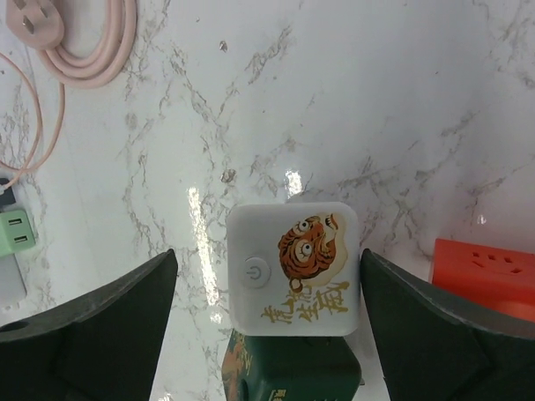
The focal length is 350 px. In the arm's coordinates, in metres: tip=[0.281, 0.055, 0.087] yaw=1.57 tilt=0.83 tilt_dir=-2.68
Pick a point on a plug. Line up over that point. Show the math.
Plug: at (35, 21)
Going straight down, the gripper lands at: (267, 260)
Gap right in the picture ≈ -0.209 m
Gap up in the picture ≈ 0.146 m
Picture right, in the arm's axes = (cos(yaw), sin(yaw)) = (cos(1.57), sin(1.57)) = (0.001, 1.000)
Picture up, in the arm's axes = (-sin(yaw), cos(yaw)) = (-1.000, 0.001)
Move = gap right × picture right + gap up × picture up = -0.209 × (0.001, 1.000) + 0.146 × (-1.000, 0.001) = (-0.146, -0.209) m
Goal = tip + move = (0.281, 0.055) + (-0.146, -0.209) = (0.135, -0.154) m
Distance to move = √((-0.146)² + (-0.209)²) = 0.255 m
Already lined up (within 0.02 m)? 0.255 ≥ 0.02, so no
